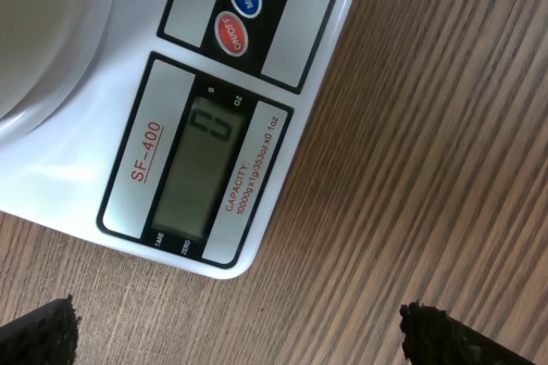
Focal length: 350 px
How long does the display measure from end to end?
Estimated 2.0 inches.

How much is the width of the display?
Somewhere near 0.8 inches.

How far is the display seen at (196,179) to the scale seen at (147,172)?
About 0.7 inches.

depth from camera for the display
5.2 inches or so.

